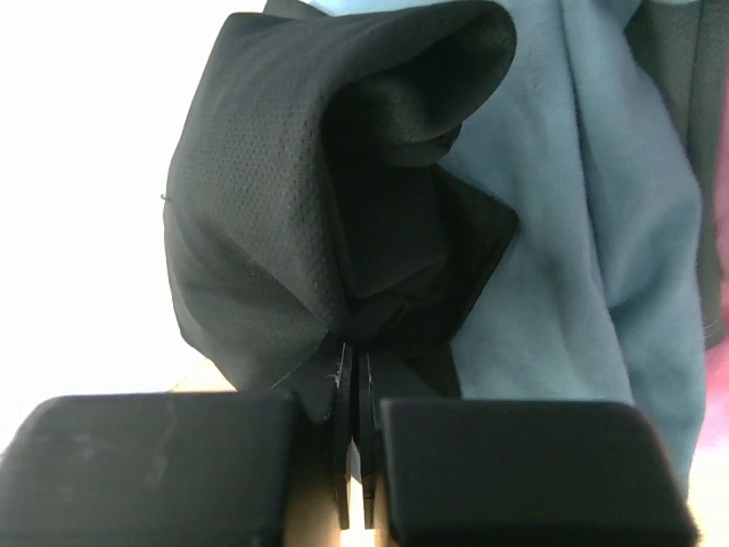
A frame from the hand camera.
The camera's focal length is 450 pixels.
Input: In terms of distance to the camera, which is greater: the spot at pixel <52, 392> or the spot at pixel <303, 250>?
Output: the spot at pixel <52, 392>
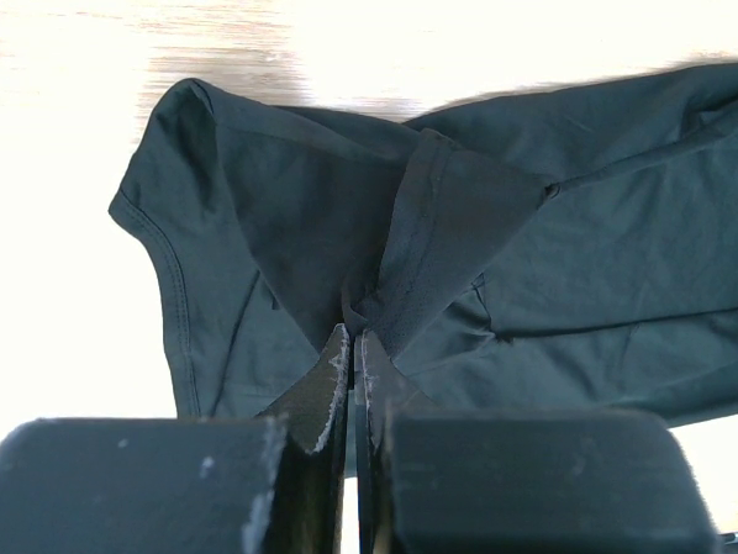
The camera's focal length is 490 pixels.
Input: In terms of distance to the camera, which is greater: the spot at pixel <653, 383> or the spot at pixel <269, 304>?
Output: the spot at pixel <653, 383>
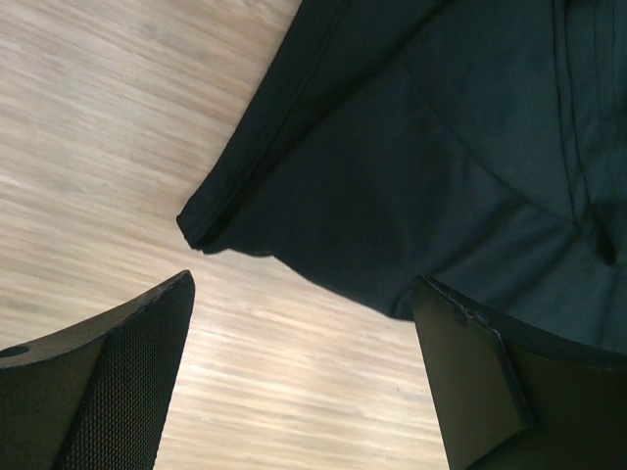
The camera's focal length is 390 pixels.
Input: In terms of distance to the camera, which is greater: the spot at pixel <224, 221> or the spot at pixel <263, 101>?
Output: the spot at pixel <224, 221>
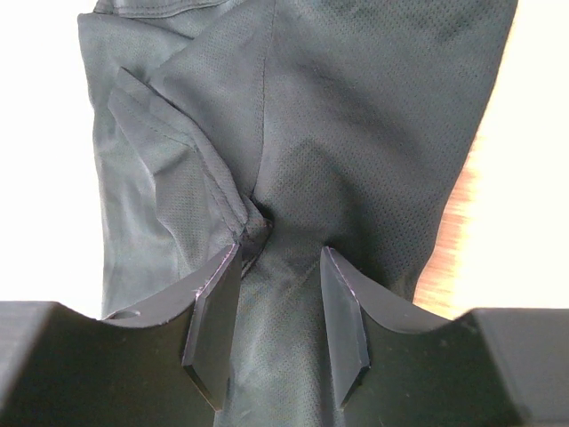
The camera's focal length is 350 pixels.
Input: In terms of distance to the camera, which is greater: the spot at pixel <116, 161> or the spot at pixel <352, 363>?
Output: the spot at pixel <116, 161>
